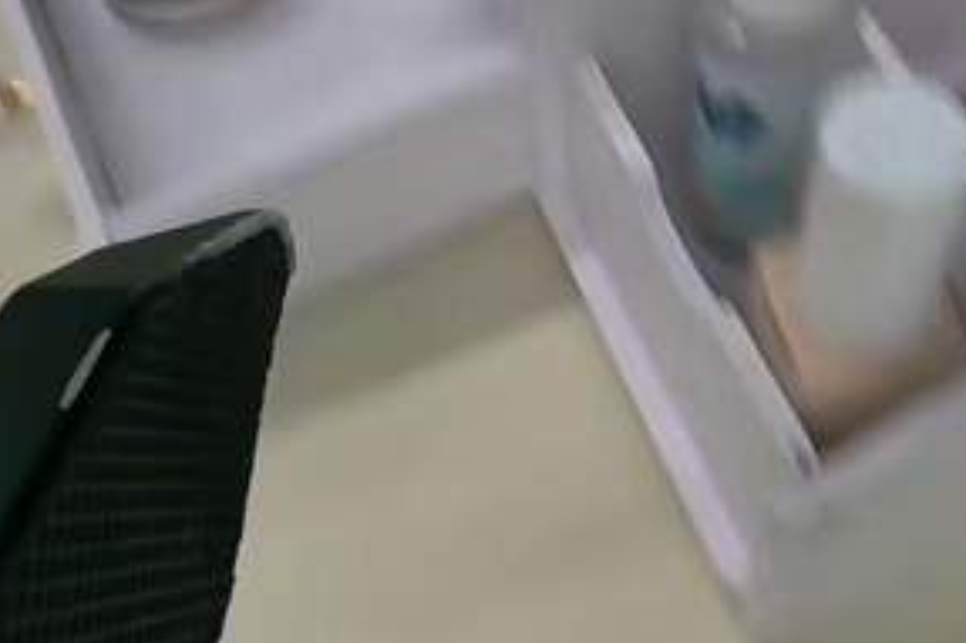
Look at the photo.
> Ignoring the half of the frame that the bottle at (782, 25) is missing from, which half remains to look at, left or right?
Right
> If this image loads line by line from the bottom up, which of the white cap at (893, 176) or the bottle at (782, 25) appears on screen first?
The white cap
> If the robot must leave behind whichever item appears nearer the bottom of the photo, which of the white cap at (893, 176) or the bottle at (782, 25) does it take?
The bottle
